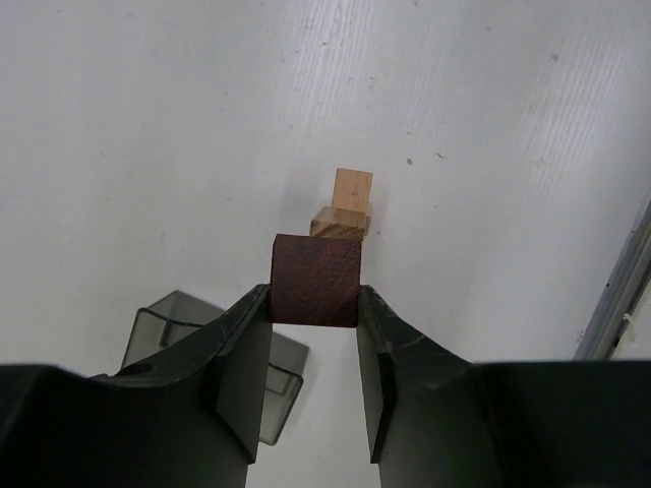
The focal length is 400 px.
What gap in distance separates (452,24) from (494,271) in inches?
8.62

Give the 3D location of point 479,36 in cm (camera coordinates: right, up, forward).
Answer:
(12.6, 17.8, 32.8)

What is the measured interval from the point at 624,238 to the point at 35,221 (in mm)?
571

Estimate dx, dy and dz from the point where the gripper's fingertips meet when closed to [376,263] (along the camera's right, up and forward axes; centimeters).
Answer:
(5.2, 0.3, 23.2)

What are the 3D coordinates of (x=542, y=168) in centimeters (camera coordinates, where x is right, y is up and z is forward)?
(18.8, 7.1, 34.6)

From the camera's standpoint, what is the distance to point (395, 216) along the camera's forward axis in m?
0.369

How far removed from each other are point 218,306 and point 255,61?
0.238m

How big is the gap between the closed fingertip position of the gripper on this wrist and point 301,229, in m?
0.235

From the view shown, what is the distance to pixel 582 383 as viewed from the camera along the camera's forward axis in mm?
32

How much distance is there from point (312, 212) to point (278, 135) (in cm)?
7.7

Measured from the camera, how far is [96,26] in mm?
357

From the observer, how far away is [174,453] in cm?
6.1

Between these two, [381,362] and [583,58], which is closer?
[381,362]

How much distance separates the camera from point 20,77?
0.374m

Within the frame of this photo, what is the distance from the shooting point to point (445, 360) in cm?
7.8

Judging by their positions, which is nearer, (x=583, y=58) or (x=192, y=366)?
(x=192, y=366)

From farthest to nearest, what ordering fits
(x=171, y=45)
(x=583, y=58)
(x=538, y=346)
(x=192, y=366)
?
1. (x=538, y=346)
2. (x=171, y=45)
3. (x=583, y=58)
4. (x=192, y=366)

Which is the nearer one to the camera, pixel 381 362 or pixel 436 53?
pixel 381 362

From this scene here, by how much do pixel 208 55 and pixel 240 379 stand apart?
341 mm

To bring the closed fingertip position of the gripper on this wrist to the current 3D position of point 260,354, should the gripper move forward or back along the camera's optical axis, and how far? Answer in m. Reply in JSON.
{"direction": "back", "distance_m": 0.028}

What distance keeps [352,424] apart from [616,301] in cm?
28.6

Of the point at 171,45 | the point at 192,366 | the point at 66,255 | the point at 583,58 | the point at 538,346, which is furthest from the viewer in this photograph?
the point at 66,255

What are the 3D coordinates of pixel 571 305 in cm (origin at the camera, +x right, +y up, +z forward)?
(22.9, -5.3, 37.2)

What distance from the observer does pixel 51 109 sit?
37.9cm

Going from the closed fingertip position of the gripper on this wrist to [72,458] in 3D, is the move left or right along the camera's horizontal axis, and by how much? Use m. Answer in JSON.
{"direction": "left", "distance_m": 0.020}

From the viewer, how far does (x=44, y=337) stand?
43.8 centimetres

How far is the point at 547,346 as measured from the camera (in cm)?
38.3
